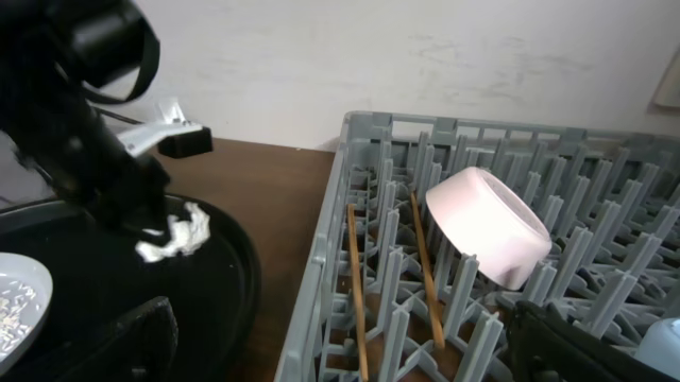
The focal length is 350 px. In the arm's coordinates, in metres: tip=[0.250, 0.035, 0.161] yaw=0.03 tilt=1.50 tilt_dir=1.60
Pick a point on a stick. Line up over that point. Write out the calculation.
Stick: pixel (438, 333)
Spot straight below the gripper: below the image
Gap right in the image ≈ 0.089 m
Gap up in the image ≈ 0.122 m
Image right, in the arm's axes = (cos(yaw), sin(yaw)) = (cos(0.03), sin(0.03)) = (1.000, 0.030)
Image up, in the arm's axes = (-sin(yaw), cos(yaw)) = (-0.030, 1.000)
Move = gap right × image right + gap up × image up = 0.089 × (1.000, 0.030) + 0.122 × (-0.030, 1.000) = (0.085, 0.125) m
Goal = tip + move = (0.250, 0.035) + (0.085, 0.125) = (0.335, 0.160) m
Length of the move = √(0.085² + 0.125²) = 0.151 m
Lined up to begin with (within 0.02 m)? 0.151 ≥ 0.02, so no
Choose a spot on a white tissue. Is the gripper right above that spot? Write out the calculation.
White tissue: pixel (189, 232)
Spot straight below the gripper: below the image
Gap right in the image ≈ -0.154 m
Gap up in the image ≈ 0.238 m
Image right, in the arm's axes = (cos(yaw), sin(yaw)) = (cos(0.03), sin(0.03)) = (1.000, 0.030)
Image up, in the arm's axes = (-sin(yaw), cos(yaw)) = (-0.030, 1.000)
Move = gap right × image right + gap up × image up = -0.154 × (1.000, 0.030) + 0.238 × (-0.030, 1.000) = (-0.161, 0.233) m
Goal = tip + move = (0.250, 0.035) + (-0.161, 0.233) = (0.089, 0.268) m
Length of the move = √((-0.161)² + 0.233²) = 0.283 m
Lined up (within 0.02 m)? 0.283 ≥ 0.02, so no
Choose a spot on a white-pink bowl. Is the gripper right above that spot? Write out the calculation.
White-pink bowl: pixel (492, 227)
Spot straight below the gripper: below the image
Gap right in the image ≈ 0.128 m
Gap up in the image ≈ 0.163 m
Image right, in the arm's axes = (cos(yaw), sin(yaw)) = (cos(0.03), sin(0.03)) = (1.000, 0.030)
Image up, in the arm's axes = (-sin(yaw), cos(yaw)) = (-0.030, 1.000)
Move = gap right × image right + gap up × image up = 0.128 × (1.000, 0.030) + 0.163 × (-0.030, 1.000) = (0.123, 0.167) m
Goal = tip + move = (0.250, 0.035) + (0.123, 0.167) = (0.373, 0.202) m
Length of the move = √(0.123² + 0.167²) = 0.207 m
Lined up (within 0.02 m)? 0.207 ≥ 0.02, so no
